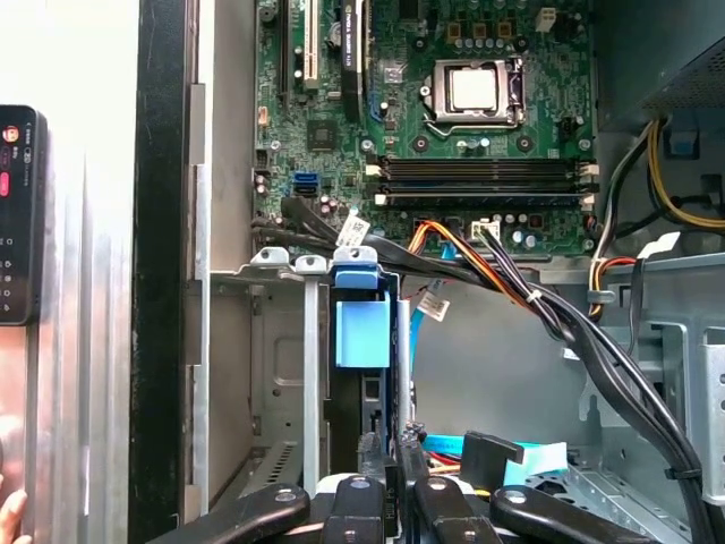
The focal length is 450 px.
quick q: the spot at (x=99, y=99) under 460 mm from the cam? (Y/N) Y.
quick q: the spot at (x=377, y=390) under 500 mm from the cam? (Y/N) Y.
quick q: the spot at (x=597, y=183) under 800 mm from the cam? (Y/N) Y.
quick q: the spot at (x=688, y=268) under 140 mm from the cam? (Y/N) N.
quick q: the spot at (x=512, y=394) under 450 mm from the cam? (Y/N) Y.
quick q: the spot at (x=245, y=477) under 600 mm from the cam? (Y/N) Y.
